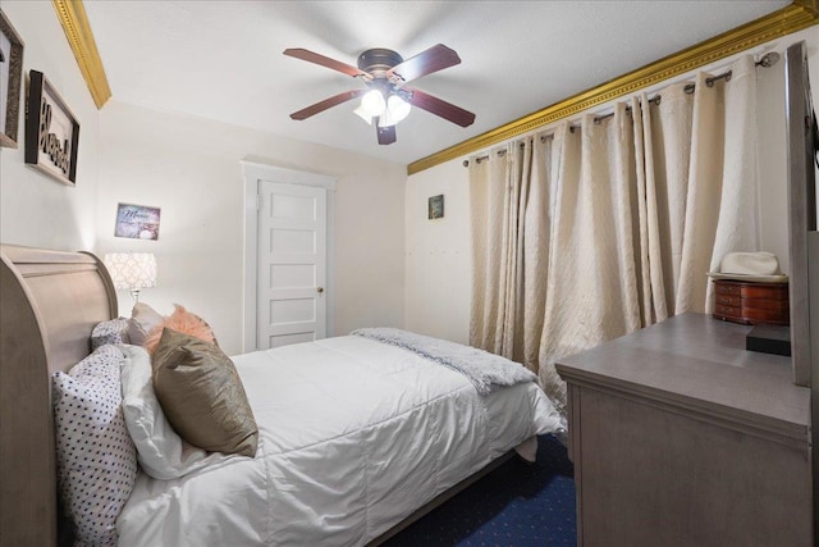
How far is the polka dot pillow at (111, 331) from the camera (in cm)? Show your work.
Edge pixels: (90, 338), (128, 328)
Real span ≈ 16.8 cm
Span in the image = √((128 - 90)² + (338 - 328)²) = 39 px
Focal length ≈ 330 px
Distance from the camera = focal length · real span / span in the image = 330 · 16.8 / 39 = 142.2 cm
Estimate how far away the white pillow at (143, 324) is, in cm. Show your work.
Edge pixels: (155, 310), (129, 343)
Real span ≈ 19.3 cm
Span in the image = √((155 - 129)² + (343 - 310)²) = 42 px
Distance from the camera = focal length · real span / span in the image = 330 · 19.3 / 42 = 151.6 cm
